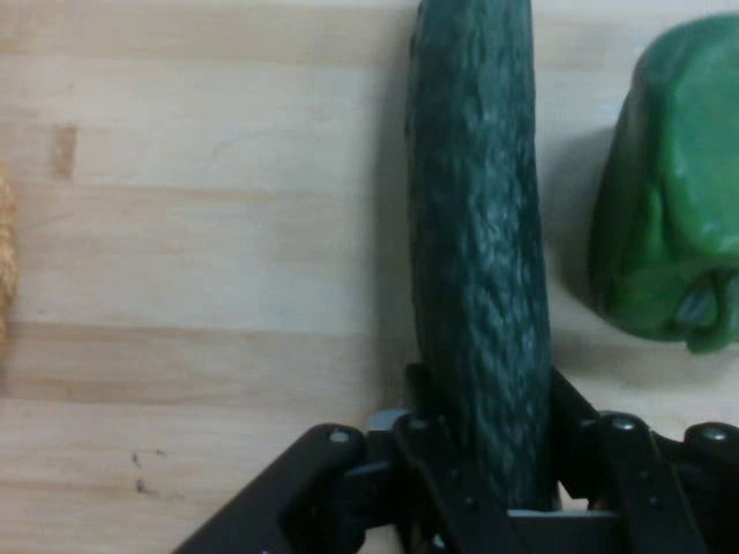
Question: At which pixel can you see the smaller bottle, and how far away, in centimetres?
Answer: can't see any smaller bottle

Question: is there a cucumber here
True or false?
Answer: true

Question: Report the depth value at the spot at pixel x=152, y=21. I need it in centimetres. Number only.
Answer: 24.0

